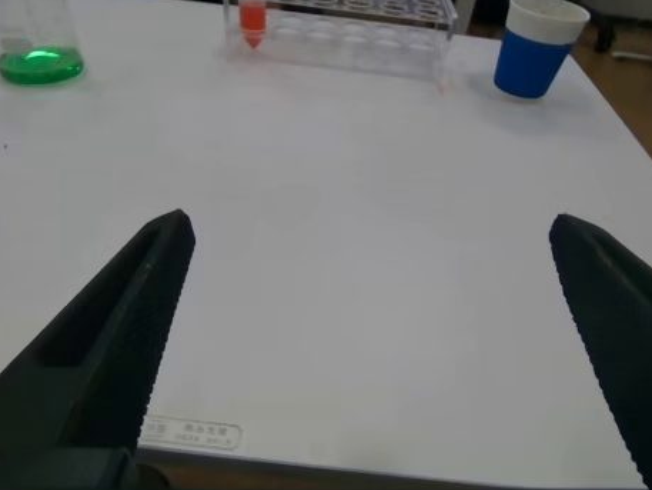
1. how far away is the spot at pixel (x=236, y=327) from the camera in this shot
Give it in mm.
It's about 264 mm away.
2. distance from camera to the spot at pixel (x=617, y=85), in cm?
It's roughly 237.4 cm from the lens.
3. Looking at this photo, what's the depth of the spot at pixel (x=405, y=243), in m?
0.326 m from the camera.
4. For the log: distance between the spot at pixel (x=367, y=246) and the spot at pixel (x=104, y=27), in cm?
They're about 44.2 cm apart.
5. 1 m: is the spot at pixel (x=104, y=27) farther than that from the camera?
no
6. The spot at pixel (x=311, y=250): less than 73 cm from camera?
yes
